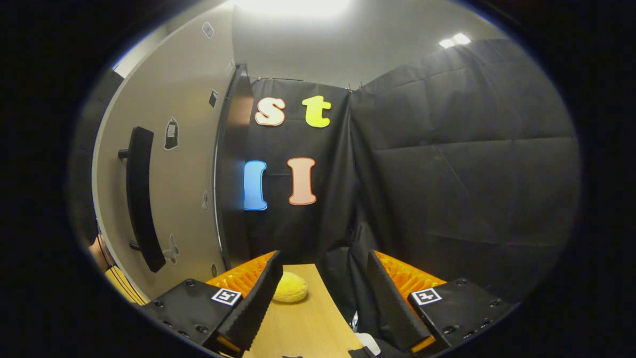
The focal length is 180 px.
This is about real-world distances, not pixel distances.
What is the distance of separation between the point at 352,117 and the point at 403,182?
1.694 ft

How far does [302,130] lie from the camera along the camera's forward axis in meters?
0.848

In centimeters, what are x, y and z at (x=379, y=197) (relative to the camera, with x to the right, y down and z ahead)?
(24.5, 8.3, 64.9)

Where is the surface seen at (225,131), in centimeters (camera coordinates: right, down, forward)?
(-20.6, -12.0, 32.8)

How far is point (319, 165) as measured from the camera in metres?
0.846

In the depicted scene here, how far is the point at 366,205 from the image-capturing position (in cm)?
72.5

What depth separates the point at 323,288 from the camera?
20.23 inches

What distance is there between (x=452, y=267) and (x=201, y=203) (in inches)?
26.47

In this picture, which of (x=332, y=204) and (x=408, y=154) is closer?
(x=408, y=154)

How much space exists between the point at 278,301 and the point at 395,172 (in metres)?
0.654

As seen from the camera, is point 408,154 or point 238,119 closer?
point 238,119

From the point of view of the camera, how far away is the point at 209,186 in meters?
0.302

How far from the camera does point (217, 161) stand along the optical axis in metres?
0.321

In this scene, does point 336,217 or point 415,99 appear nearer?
point 415,99

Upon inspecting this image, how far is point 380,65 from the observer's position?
1.040 m

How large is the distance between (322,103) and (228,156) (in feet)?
2.328

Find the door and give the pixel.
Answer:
(185, 172)

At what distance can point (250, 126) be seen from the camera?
0.786 metres
